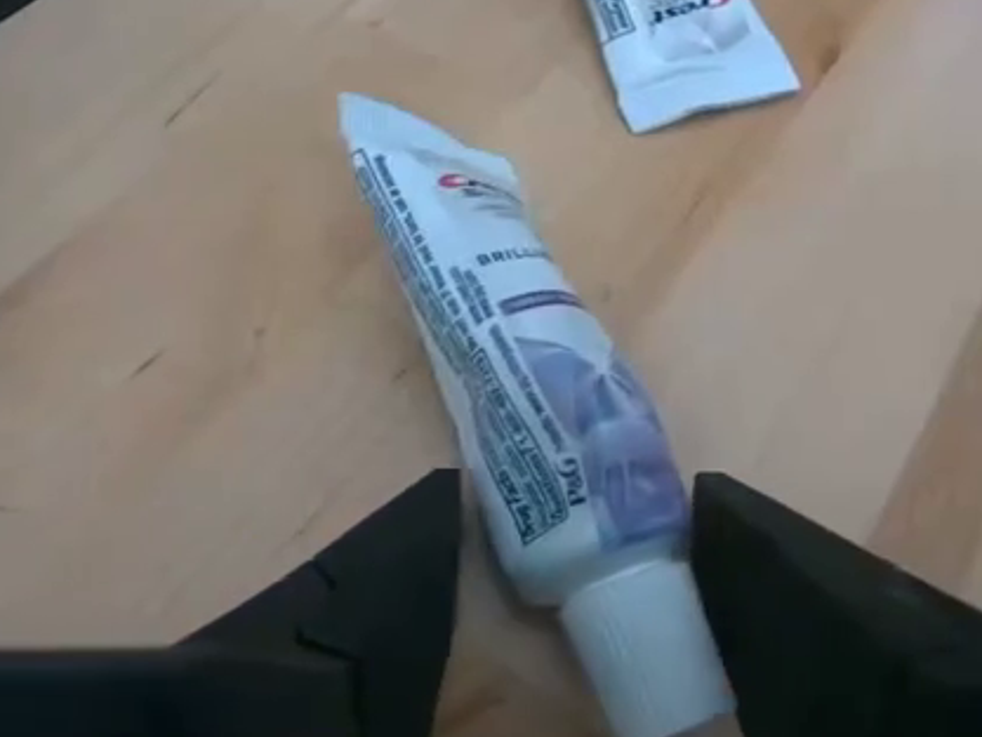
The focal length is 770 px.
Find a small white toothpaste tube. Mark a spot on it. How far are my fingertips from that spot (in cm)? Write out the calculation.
Where the fingertips would meet: at (593, 498), depth ≈ 10.9 cm
Small white toothpaste tube: at (549, 403), depth ≈ 9.6 cm
Ahead = object depth − fingertip depth = 9.6 − 10.9 = -1.3 cm
Right of the fingertips ≈ -0.7 cm
Down from the fingertips ≈ -1.4 cm
Straight-line distance = √(ahead² + right² + down²) = √((-1.3)² + (-0.7)² + (-1.4)²) = 2.0 cm
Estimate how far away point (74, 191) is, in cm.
14.0
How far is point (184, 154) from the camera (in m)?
0.144
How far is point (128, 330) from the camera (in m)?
0.126
